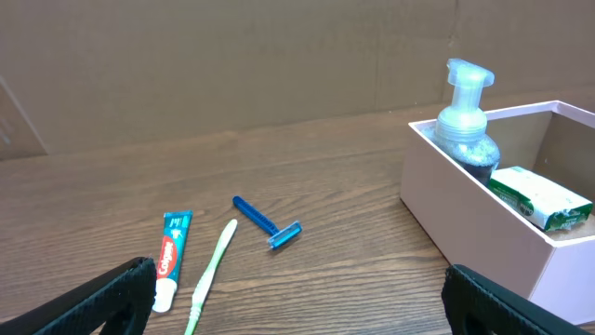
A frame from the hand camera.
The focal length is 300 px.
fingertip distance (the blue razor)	0.233 metres
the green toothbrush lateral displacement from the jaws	0.091 metres to the left
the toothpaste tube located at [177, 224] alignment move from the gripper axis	0.143 metres to the left; 0.144 metres down
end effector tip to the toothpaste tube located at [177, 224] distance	0.299 metres
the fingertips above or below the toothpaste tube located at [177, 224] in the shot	below
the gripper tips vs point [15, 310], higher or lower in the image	higher
